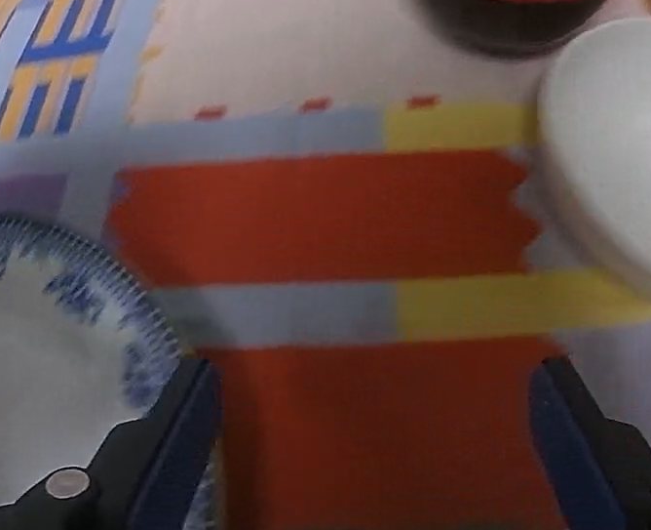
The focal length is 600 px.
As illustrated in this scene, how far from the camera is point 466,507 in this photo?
0.617 feet

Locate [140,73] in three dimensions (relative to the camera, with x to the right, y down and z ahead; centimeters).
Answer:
(-9.8, -9.8, 29.5)

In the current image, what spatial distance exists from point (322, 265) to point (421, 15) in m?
0.15

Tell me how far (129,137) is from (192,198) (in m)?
0.05

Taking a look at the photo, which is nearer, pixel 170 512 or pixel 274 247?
pixel 170 512

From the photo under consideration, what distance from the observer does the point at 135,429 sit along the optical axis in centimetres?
9.1

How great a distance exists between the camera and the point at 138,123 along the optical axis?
279mm

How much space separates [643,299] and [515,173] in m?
0.08

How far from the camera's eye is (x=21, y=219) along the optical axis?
0.740ft

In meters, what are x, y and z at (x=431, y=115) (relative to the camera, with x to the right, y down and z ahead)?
(0.048, -0.067, 0.264)

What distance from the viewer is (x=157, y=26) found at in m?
0.31

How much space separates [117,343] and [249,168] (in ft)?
0.33

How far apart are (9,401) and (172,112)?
0.506 ft

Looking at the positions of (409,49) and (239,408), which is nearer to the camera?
(239,408)

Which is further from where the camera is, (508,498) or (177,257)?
(177,257)

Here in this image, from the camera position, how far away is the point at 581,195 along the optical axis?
0.580ft

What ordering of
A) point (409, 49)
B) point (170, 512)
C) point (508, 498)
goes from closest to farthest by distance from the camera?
point (170, 512), point (508, 498), point (409, 49)

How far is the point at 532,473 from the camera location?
0.19 metres

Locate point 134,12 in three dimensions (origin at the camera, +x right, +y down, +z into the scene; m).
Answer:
(-0.115, -0.145, 0.320)

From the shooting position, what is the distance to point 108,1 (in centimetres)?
32.9

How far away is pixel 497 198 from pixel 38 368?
19.4 centimetres

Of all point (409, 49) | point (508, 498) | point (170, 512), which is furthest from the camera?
point (409, 49)

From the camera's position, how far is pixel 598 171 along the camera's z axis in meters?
0.23
